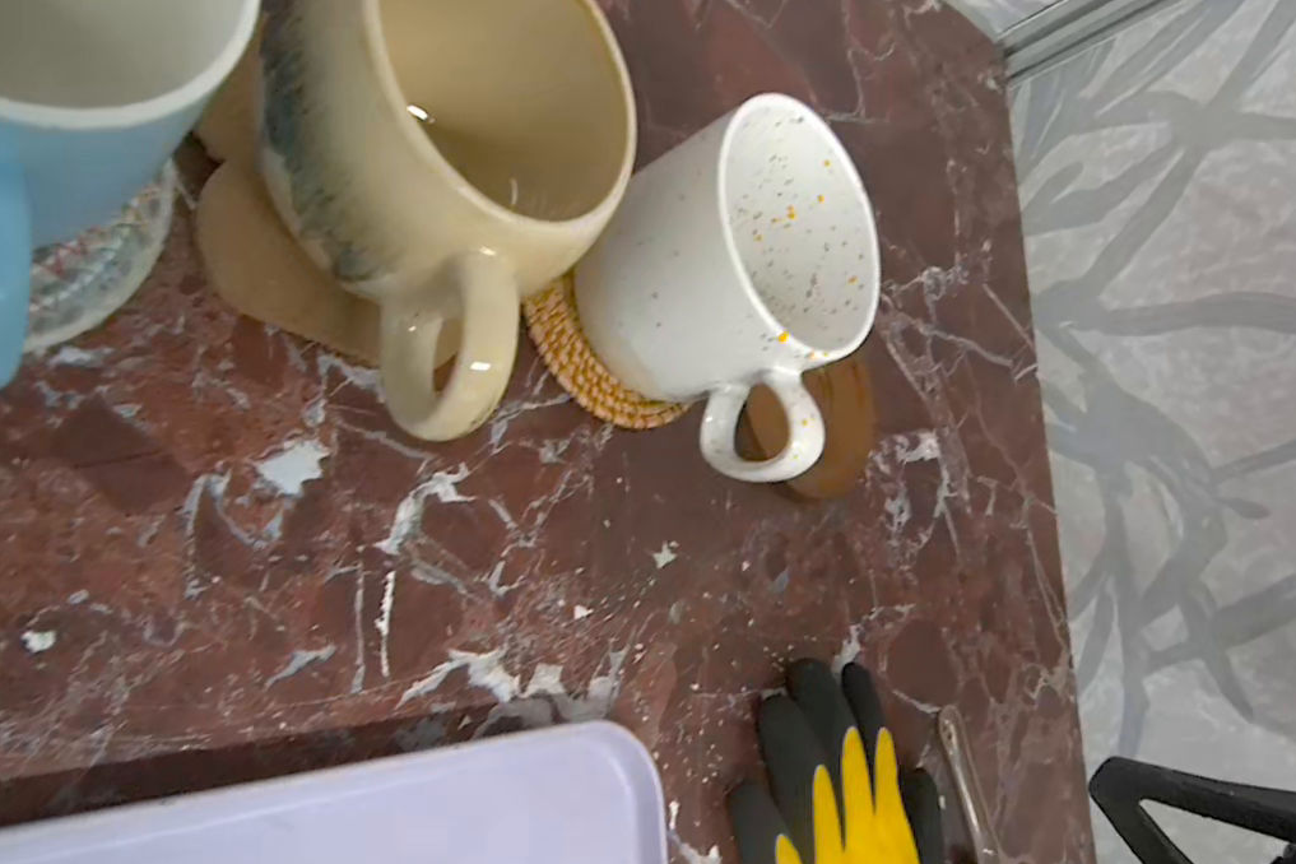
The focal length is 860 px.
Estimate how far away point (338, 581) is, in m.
0.28
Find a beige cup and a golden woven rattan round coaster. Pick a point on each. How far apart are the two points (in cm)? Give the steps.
Beige cup: pixel (441, 61), depth ≈ 28.2 cm
Golden woven rattan round coaster: pixel (585, 391), depth ≈ 35.2 cm
Difference in the image plane ≈ 10.3 cm
Depth difference = 35.2 - 28.2 = 7.0 cm
Total distance = sqrt(difference in the image plane^2 + depth difference^2) = sqrt(10.3^2 + 7.0^2) = 12.5 cm
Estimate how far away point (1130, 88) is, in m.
0.71
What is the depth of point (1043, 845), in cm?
56.9
